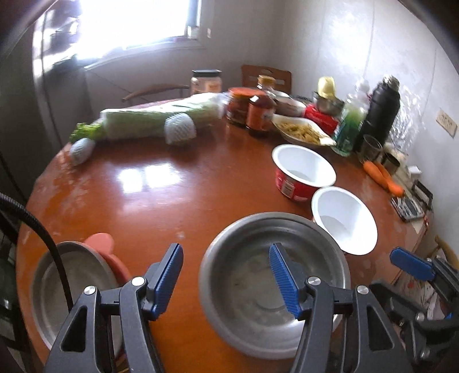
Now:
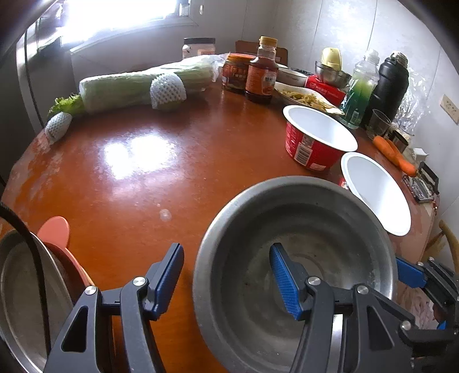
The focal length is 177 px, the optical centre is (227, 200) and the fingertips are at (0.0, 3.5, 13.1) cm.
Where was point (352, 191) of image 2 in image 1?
[318, 224]
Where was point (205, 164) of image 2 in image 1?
[211, 197]
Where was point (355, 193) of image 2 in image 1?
[321, 225]
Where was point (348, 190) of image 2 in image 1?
[314, 222]
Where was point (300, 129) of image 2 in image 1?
[284, 171]
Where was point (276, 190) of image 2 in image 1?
[263, 220]
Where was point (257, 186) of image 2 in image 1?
[250, 217]
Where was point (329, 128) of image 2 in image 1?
[314, 164]
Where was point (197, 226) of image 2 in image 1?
[202, 245]
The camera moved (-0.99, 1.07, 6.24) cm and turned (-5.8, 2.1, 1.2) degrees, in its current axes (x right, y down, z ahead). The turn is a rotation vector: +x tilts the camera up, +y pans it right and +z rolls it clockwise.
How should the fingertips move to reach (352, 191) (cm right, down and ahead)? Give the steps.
In image 1: (318, 224)
Lens distortion: too large to triangulate
Estimated depth ≈ 11.9 cm
Right of the camera ≈ 10.2 cm
Down from the camera ≈ -0.7 cm
Offset = (right, down, depth) − fingertips = (10.2, -0.7, 11.9) − (0.0, 3.5, 13.1) = (10.2, -4.2, -1.2) cm
Between the fingers? no
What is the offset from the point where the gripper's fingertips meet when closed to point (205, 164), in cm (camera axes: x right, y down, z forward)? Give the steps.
In image 1: (211, 197)
Lens distortion: too large to triangulate
Estimated depth ≈ 19.5 cm
Right of the camera = (x − centre x) × depth / focal length = (205 − 227) × 19.5 / 177 = -2.4 cm
Down from the camera = (y − centre y) × depth / focal length = (164 − 200) × 19.5 / 177 = -4.0 cm
Offset = (right, down, depth) − fingertips = (-2.4, -4.0, 19.5) − (0.0, 3.5, 13.1) = (-2.4, -7.5, 6.4) cm
Between the fingers? no
